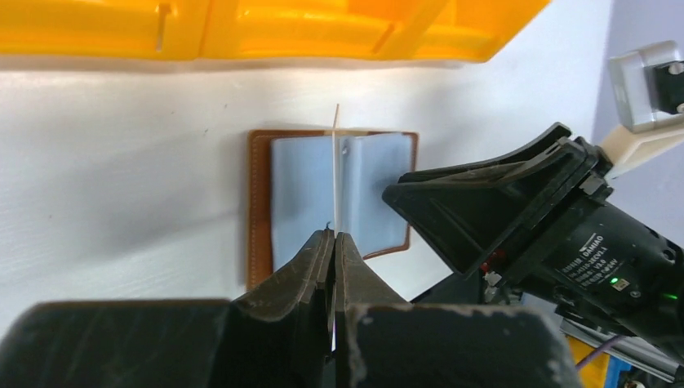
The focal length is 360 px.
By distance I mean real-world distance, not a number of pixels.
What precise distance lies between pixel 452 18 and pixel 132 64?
0.819ft

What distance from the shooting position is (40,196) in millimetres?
155

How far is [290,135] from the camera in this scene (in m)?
0.228

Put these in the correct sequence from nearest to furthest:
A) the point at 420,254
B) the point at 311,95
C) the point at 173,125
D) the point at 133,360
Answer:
1. the point at 133,360
2. the point at 173,125
3. the point at 311,95
4. the point at 420,254

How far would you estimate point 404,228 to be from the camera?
30.7cm

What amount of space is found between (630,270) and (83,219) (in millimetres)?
286

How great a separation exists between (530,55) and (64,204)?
45.9 centimetres

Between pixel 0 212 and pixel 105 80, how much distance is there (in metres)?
0.070

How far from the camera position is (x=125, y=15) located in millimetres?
125

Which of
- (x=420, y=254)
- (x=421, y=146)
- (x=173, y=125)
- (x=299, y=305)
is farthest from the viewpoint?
(x=420, y=254)

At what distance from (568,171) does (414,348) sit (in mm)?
190

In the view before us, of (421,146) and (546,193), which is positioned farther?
(421,146)

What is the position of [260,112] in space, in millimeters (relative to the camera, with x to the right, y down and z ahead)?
(-48, -49, 212)

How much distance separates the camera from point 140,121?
17.3 centimetres

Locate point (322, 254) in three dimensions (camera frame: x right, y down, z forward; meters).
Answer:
(-0.006, 0.019, 0.111)

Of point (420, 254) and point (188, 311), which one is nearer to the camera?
point (188, 311)

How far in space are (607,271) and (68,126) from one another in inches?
11.18

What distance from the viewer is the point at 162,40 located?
140 millimetres

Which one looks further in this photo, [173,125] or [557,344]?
[173,125]

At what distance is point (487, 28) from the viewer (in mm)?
279

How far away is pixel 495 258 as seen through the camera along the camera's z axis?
8.60 inches

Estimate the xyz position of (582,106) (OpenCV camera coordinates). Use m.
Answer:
(0.381, -0.138, 0.552)

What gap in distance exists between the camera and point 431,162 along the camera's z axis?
329 mm
